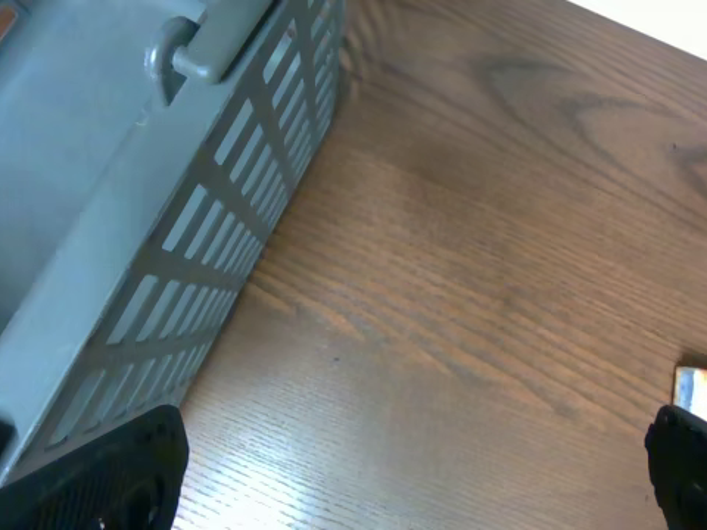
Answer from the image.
Query: What depth does the camera see the grey slotted basket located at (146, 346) at, in cm? A rough figure will do. Leave out the unit.
Result: 20
Query: Lateral shift needed to align the end effector with the grey slotted basket, in cm? A rough figure will do. Leave out the unit. Positive means left.
Result: 11
